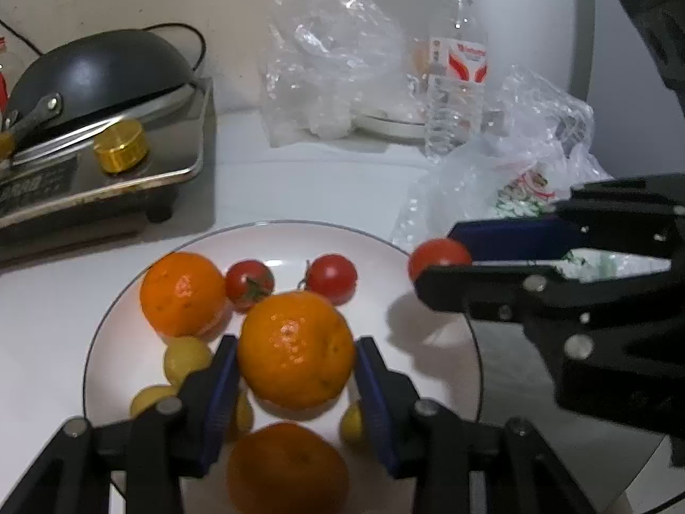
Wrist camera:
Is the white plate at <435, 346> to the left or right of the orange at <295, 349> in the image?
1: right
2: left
1
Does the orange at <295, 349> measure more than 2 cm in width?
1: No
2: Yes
2
